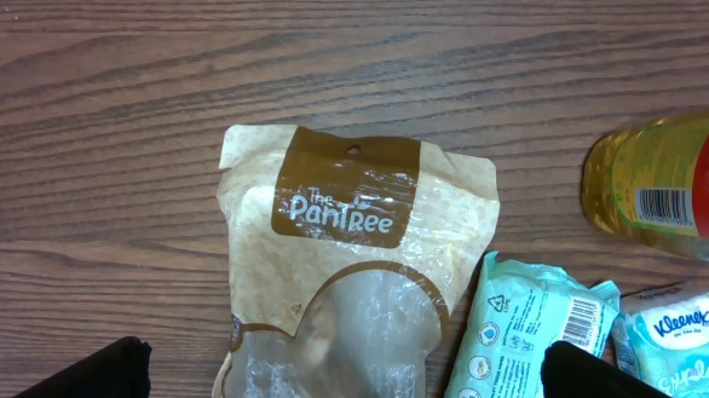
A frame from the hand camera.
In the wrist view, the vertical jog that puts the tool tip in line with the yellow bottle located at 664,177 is 2 centimetres up.
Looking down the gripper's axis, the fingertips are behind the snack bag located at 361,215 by 11 centimetres.
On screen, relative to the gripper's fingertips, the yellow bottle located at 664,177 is higher.
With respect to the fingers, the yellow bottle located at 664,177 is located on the right.
